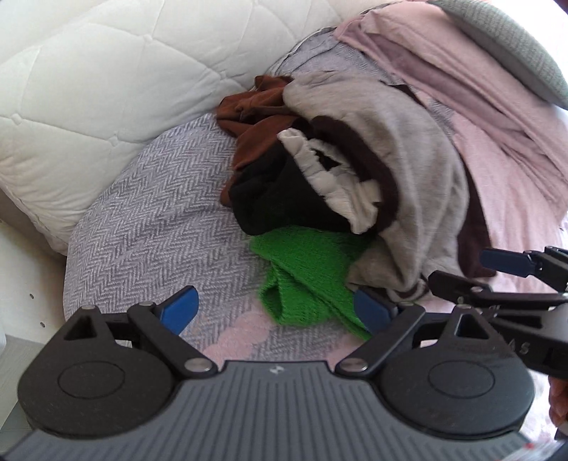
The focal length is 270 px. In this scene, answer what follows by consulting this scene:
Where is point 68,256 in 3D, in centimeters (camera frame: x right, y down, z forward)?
(-31.5, 4.1, 30.9)

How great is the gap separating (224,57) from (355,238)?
1.132 ft

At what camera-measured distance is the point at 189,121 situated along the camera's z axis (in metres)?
0.378

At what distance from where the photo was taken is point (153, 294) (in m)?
0.276

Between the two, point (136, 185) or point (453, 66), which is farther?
point (453, 66)

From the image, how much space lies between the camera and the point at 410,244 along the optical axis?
20.6cm

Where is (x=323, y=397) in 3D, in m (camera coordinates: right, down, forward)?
(0.010, 0.038, 0.051)

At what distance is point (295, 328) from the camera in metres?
0.261

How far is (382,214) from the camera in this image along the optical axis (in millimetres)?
208

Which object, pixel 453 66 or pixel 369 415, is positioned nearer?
pixel 369 415

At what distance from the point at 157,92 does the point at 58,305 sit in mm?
418

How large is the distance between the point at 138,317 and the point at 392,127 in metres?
0.228

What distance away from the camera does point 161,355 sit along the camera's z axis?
6.6 cm

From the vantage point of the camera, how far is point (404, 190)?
0.199 meters

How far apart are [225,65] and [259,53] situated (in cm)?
8.0

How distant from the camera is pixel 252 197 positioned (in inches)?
9.77

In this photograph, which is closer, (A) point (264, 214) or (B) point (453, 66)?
(A) point (264, 214)

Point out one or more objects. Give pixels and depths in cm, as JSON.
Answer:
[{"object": "grey herringbone blanket", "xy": [149, 220], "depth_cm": 30.8}, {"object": "white quilted headboard cushion", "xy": [106, 71], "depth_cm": 24.1}, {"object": "green knit", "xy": [305, 280], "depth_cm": 24.6}]
